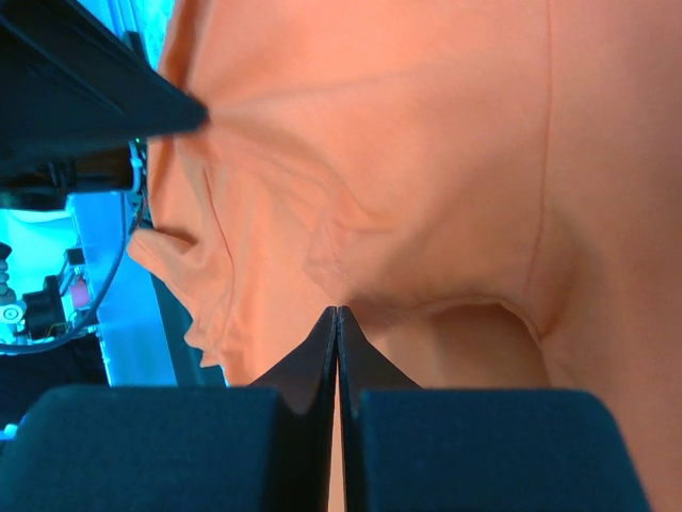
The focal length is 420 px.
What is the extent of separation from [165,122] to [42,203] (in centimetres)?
19.3

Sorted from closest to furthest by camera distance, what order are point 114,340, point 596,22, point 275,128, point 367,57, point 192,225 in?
point 596,22 → point 367,57 → point 275,128 → point 192,225 → point 114,340

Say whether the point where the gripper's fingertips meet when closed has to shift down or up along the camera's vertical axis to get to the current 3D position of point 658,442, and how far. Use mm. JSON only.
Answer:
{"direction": "down", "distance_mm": 26}

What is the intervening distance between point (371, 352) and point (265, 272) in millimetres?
146

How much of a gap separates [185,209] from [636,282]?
0.935 feet

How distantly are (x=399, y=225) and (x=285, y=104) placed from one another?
0.073 meters

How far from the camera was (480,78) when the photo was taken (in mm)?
120

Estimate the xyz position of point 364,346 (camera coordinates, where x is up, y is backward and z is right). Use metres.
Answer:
(-0.021, -0.104, 0.006)

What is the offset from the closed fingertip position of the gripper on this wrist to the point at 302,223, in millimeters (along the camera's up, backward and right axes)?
(37, -51, -17)

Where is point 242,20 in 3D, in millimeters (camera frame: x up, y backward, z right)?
(109, -189, -45)

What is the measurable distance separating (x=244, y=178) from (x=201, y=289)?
0.352 ft

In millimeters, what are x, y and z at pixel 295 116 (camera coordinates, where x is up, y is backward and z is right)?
(57, -167, -18)

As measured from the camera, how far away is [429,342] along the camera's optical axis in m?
0.155

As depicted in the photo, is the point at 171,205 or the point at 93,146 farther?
the point at 171,205

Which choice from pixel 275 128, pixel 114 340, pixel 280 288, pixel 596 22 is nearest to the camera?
pixel 596 22

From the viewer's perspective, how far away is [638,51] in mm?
94

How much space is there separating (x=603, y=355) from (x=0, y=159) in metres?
0.209

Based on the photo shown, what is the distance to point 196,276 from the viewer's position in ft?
0.961

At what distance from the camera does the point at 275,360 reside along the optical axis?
24.5 cm

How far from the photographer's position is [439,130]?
0.426ft

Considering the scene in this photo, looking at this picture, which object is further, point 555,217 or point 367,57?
point 367,57

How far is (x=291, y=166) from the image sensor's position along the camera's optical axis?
0.613ft

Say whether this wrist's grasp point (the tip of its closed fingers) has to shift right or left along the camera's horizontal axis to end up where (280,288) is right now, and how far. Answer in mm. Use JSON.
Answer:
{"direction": "left", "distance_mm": 31}

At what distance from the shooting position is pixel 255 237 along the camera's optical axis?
0.233 meters

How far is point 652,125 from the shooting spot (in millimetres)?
94

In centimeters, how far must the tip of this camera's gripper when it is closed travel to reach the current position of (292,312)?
7.8

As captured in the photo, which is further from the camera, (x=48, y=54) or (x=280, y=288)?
(x=280, y=288)
